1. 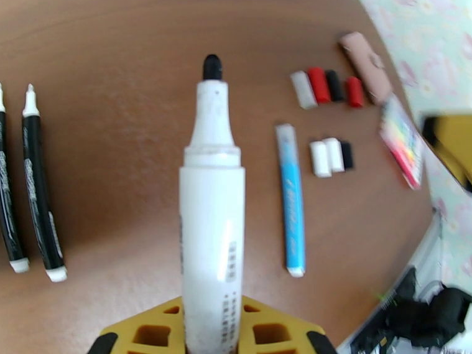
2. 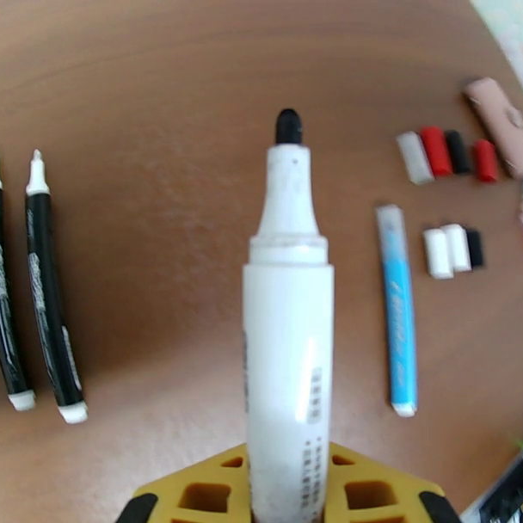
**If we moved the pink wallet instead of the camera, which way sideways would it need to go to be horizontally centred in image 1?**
left

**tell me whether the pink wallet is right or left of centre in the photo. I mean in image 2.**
right

